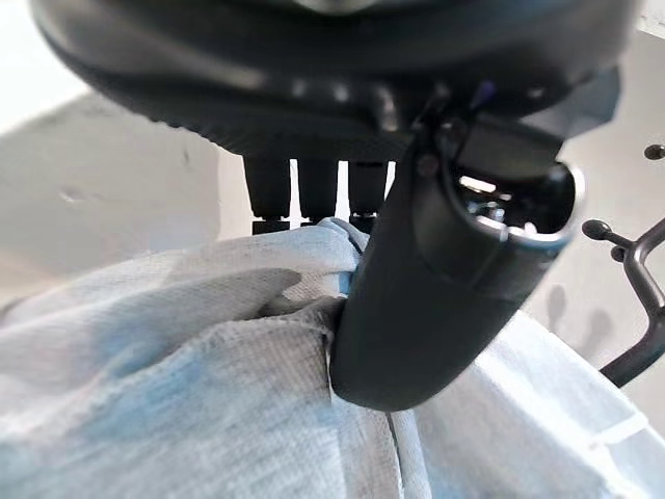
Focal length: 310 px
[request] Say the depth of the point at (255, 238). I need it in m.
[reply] 0.10 m
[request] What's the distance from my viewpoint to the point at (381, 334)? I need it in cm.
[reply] 7 cm
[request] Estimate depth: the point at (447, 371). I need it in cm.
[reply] 8 cm
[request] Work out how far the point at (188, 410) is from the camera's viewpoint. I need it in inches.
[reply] 3 in
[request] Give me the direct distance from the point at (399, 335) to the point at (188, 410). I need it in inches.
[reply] 2 in
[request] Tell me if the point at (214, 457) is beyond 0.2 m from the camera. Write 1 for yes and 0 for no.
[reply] 0
